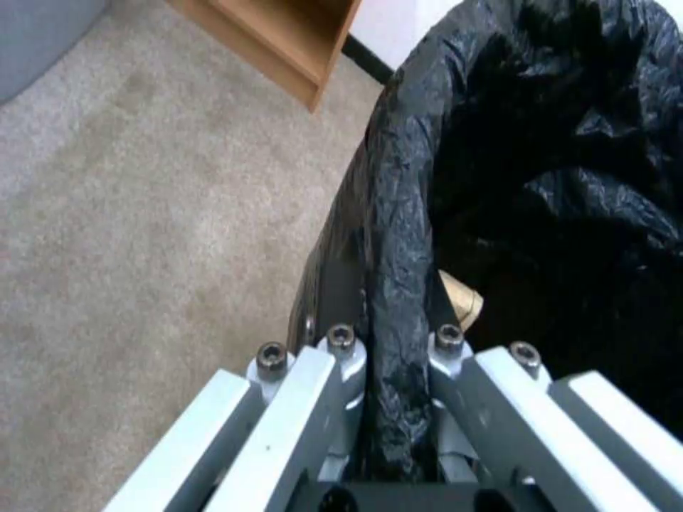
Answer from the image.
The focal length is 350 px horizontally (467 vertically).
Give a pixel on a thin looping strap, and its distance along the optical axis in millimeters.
not visible
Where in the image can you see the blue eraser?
no blue eraser visible
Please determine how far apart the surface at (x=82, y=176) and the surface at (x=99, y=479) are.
roughly 307 mm
